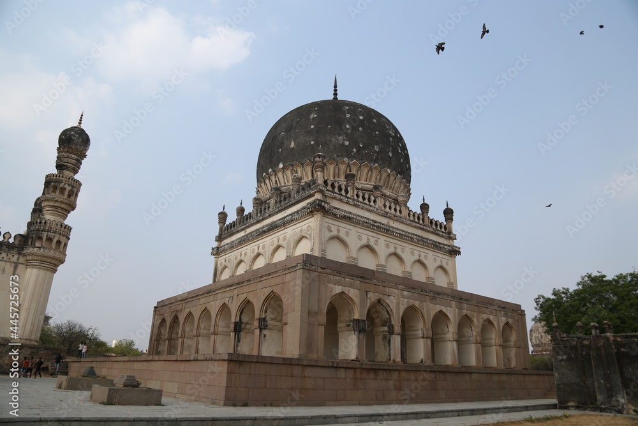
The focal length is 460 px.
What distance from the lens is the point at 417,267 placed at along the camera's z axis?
1838cm

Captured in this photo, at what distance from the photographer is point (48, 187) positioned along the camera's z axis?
876 inches

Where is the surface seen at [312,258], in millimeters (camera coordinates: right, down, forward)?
(-159, 1204, 12078)

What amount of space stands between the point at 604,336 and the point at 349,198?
8920 millimetres

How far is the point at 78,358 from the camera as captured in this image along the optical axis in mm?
17125

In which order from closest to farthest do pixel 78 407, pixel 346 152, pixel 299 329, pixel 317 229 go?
pixel 78 407 → pixel 299 329 → pixel 317 229 → pixel 346 152

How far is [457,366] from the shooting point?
535 inches

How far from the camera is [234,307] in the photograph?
14281 mm

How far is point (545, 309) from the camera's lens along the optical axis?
90.0 feet

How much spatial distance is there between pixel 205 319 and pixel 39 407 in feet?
31.5

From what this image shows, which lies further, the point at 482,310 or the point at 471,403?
the point at 482,310

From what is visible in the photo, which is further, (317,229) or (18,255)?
(18,255)

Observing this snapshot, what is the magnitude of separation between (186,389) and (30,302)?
47.6ft

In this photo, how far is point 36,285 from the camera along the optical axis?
20.6m

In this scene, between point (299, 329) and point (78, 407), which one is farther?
point (299, 329)

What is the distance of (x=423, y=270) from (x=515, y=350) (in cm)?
445

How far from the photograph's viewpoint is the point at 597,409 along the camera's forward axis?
34.4 feet

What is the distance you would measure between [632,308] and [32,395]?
26676mm

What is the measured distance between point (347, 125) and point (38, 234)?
1490 centimetres

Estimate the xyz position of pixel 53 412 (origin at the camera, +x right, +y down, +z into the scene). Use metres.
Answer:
(-3.50, 2.62, 6.06)

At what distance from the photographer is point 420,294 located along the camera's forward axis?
47.7 ft

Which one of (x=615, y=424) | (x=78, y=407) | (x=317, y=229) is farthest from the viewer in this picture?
(x=317, y=229)

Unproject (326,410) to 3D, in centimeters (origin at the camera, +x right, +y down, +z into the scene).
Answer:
(15, 367, 858)
